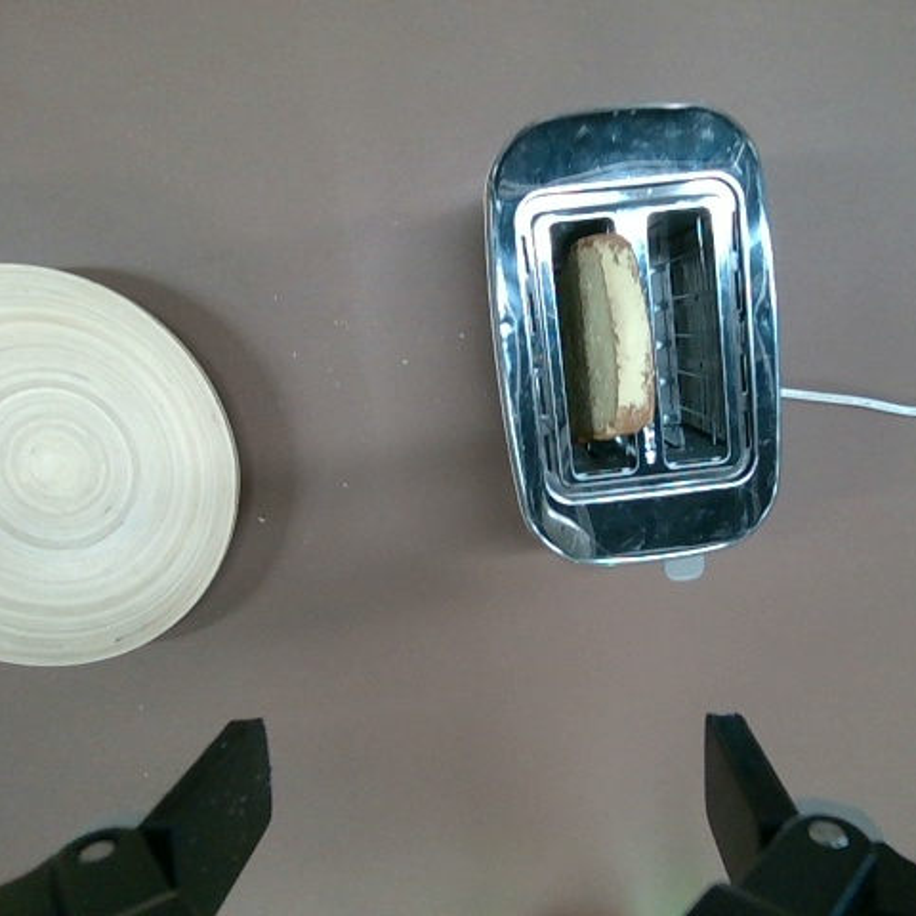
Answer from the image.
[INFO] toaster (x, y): x=649, y=523
